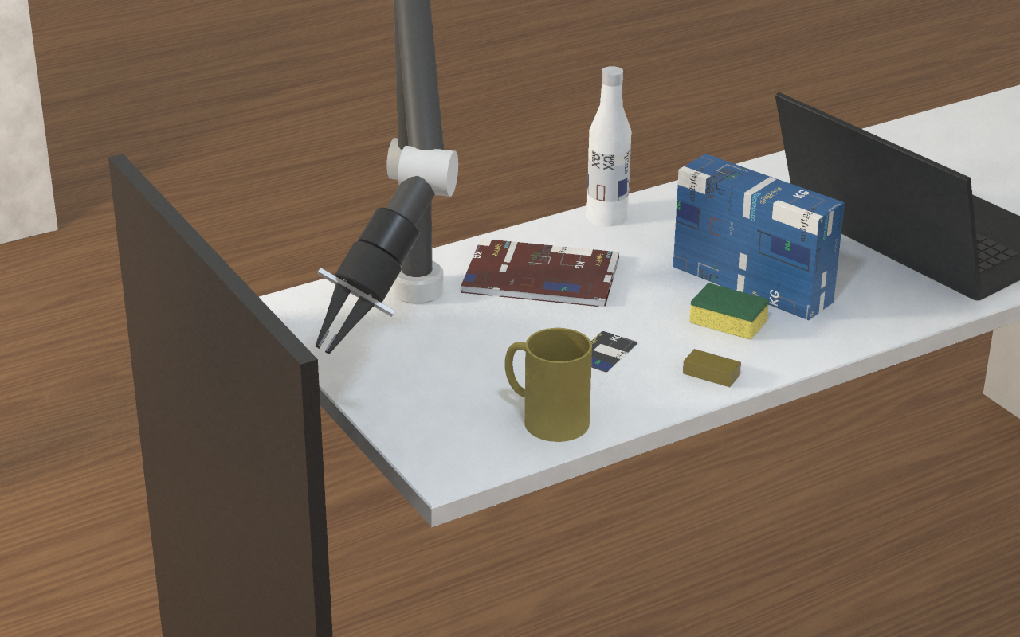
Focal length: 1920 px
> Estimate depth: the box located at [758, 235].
The picture puts the box located at [758, 235] at a depth of 2.55 m.
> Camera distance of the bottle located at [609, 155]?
The bottle located at [609, 155] lies at roughly 2.71 m from the camera.
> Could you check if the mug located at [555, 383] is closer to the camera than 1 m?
No
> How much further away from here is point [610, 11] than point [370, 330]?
From the camera, point [610, 11] is more distant than point [370, 330] by 2.63 m.
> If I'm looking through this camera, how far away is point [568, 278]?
In this image, the depth of point [568, 278] is roughly 2.62 m.
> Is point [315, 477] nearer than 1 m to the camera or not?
No
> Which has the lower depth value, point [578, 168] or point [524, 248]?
From the camera's viewpoint, the closer of point [578, 168] and point [524, 248] is point [524, 248].
